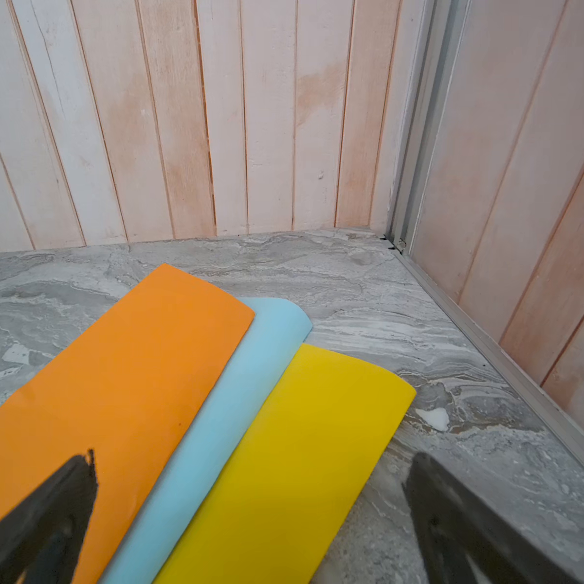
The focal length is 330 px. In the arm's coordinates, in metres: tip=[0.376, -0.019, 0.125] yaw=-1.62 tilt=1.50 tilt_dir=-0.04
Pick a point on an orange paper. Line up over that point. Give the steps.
Orange paper: pixel (86, 394)
Spot straight below the gripper: below the image
Gap right in the image ≈ -0.117 m
Gap up in the image ≈ 0.096 m
Image right, in the arm's axes = (cos(yaw), sin(yaw)) = (cos(-1.62), sin(-1.62)) = (-0.049, -0.999)
Image up, in the arm's axes = (-sin(yaw), cos(yaw)) = (0.999, -0.049)
Move = gap right × image right + gap up × image up = -0.117 × (-0.049, -0.999) + 0.096 × (0.999, -0.049) = (0.102, 0.112) m
Goal = tip + move = (0.376, -0.019) + (0.102, 0.112) = (0.478, 0.093) m
Length of the move = √(0.102² + 0.112²) = 0.151 m
Already lined up (within 0.02 m)? 0.151 ≥ 0.02, so no
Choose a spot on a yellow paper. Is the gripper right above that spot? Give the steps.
Yellow paper: pixel (319, 429)
Spot straight below the gripper: below the image
Gap right in the image ≈ 0.037 m
Gap up in the image ≈ 0.088 m
Image right, in the arm's axes = (cos(yaw), sin(yaw)) = (cos(-1.62), sin(-1.62)) = (-0.049, -0.999)
Image up, in the arm's axes = (-sin(yaw), cos(yaw)) = (0.999, -0.049)
Move = gap right × image right + gap up × image up = 0.037 × (-0.049, -0.999) + 0.088 × (0.999, -0.049) = (0.086, -0.041) m
Goal = tip + move = (0.376, -0.019) + (0.086, -0.041) = (0.462, -0.060) m
Length of the move = √(0.086² + (-0.041)²) = 0.095 m
Lined up (within 0.02 m)? 0.095 ≥ 0.02, so no
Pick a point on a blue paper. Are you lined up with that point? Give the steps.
Blue paper: pixel (248, 385)
Spot straight below the gripper: below the image
Gap right in the image ≈ -0.011 m
Gap up in the image ≈ 0.125 m
Image right, in the arm's axes = (cos(yaw), sin(yaw)) = (cos(-1.62), sin(-1.62)) = (-0.049, -0.999)
Image up, in the arm's axes = (-sin(yaw), cos(yaw)) = (0.999, -0.049)
Move = gap right × image right + gap up × image up = -0.011 × (-0.049, -0.999) + 0.125 × (0.999, -0.049) = (0.125, 0.005) m
Goal = tip + move = (0.376, -0.019) + (0.125, 0.005) = (0.501, -0.014) m
Length of the move = √(0.125² + 0.005²) = 0.125 m
Lined up (within 0.02 m)? 0.125 ≥ 0.02, so no
